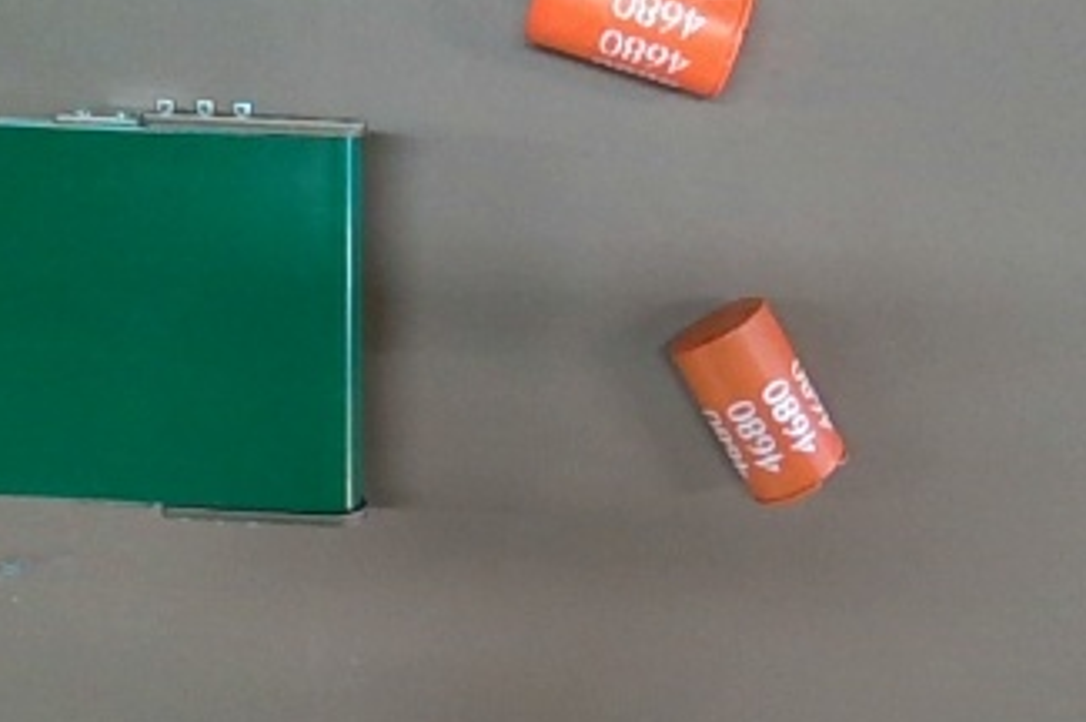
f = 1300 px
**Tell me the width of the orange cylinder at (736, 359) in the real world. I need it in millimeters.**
44 mm

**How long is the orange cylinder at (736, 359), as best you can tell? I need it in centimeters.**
8 cm

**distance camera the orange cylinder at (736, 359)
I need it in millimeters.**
532 mm

